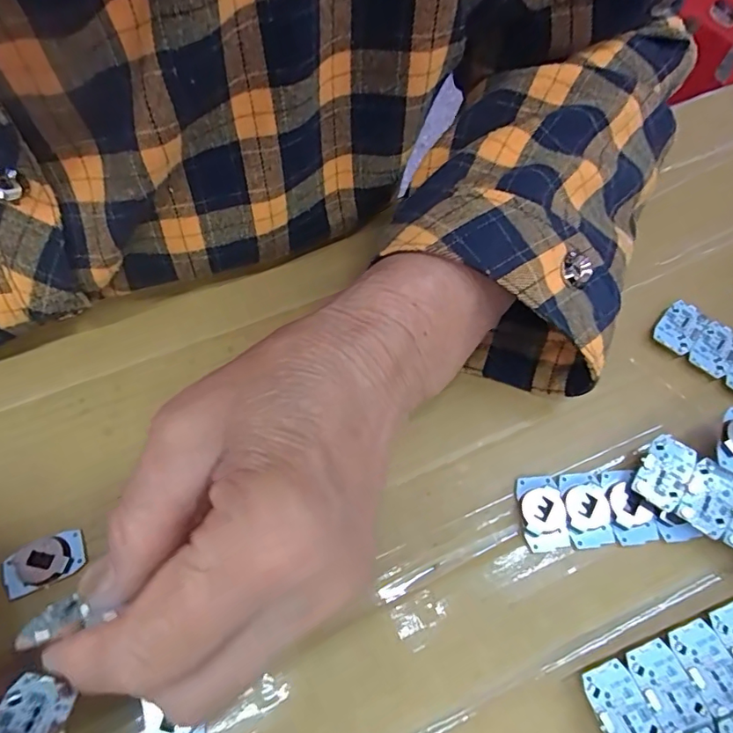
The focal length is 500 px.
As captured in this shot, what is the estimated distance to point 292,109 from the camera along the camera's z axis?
19.3 centimetres

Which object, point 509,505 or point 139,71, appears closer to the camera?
point 139,71

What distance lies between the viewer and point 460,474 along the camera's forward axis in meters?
0.219

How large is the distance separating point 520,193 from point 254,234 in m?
0.118

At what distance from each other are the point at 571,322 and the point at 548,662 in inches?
5.00

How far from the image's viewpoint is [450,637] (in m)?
0.190

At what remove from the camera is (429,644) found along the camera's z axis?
0.621 feet

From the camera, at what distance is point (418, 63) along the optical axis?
196 millimetres

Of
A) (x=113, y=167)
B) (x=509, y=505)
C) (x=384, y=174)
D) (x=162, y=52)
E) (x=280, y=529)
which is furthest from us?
(x=384, y=174)

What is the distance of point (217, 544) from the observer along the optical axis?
0.119 metres

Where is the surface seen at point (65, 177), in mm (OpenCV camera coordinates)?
(-118, -74, 193)

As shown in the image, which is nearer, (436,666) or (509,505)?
(436,666)

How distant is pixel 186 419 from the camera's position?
143 mm

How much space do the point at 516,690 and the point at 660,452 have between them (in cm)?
11.0

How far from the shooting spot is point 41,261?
20.0 cm

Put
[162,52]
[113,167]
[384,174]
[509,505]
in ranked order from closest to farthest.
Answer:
[162,52] → [113,167] → [509,505] → [384,174]

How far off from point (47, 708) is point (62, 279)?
152 mm

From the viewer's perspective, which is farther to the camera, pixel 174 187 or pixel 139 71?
pixel 174 187

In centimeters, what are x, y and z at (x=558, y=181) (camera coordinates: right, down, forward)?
(7.6, -7.4, 19.9)

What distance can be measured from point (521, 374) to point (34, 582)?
0.726 feet

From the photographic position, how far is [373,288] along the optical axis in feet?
0.565

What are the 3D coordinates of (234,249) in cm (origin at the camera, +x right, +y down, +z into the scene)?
(-6.2, -5.5, 23.4)

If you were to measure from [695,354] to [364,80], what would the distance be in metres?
0.196
